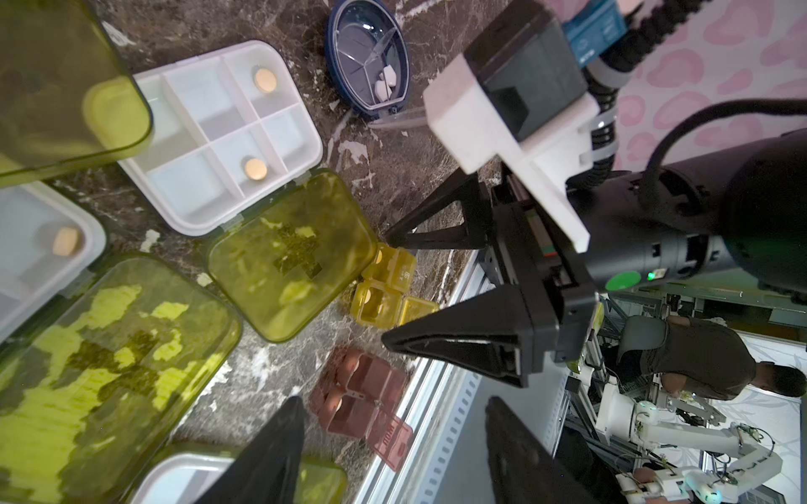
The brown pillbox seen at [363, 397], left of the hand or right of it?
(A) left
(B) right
A
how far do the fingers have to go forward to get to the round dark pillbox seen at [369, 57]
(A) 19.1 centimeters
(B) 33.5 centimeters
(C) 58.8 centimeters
A
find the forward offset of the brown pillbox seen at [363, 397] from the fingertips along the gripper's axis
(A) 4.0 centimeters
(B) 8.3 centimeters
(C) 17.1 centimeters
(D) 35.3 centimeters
B
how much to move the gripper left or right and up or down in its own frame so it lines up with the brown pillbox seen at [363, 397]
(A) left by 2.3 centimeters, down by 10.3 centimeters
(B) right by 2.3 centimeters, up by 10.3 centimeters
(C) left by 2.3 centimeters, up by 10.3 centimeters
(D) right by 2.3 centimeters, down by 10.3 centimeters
A
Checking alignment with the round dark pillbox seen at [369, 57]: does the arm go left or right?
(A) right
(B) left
B
